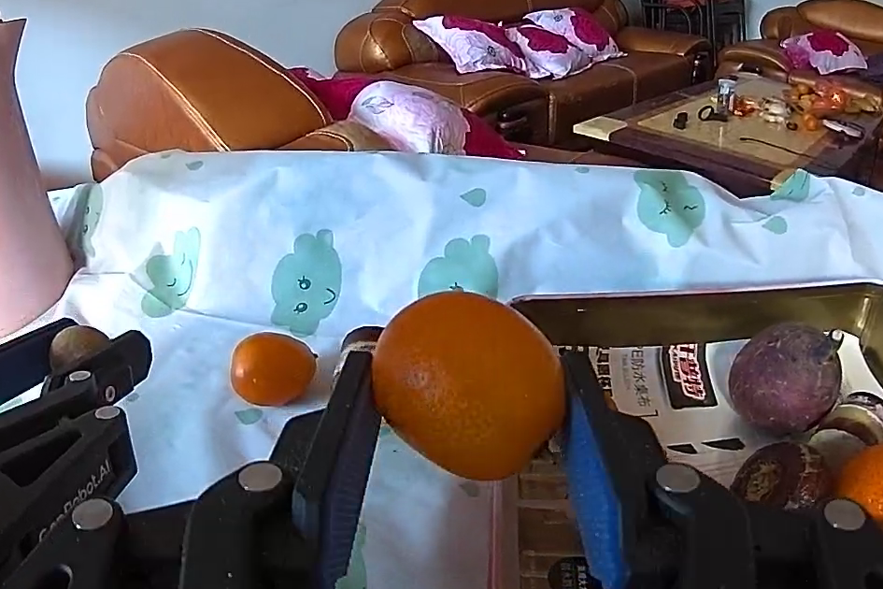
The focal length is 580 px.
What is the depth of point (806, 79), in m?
2.682
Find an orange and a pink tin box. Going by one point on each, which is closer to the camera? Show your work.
Orange: at (468, 379), depth ~ 10.7 cm
Pink tin box: at (661, 350), depth ~ 25.9 cm
Depths: 10.7 < 25.9
Closer to the camera: orange
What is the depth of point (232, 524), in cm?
6.5
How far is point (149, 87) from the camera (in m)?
1.212
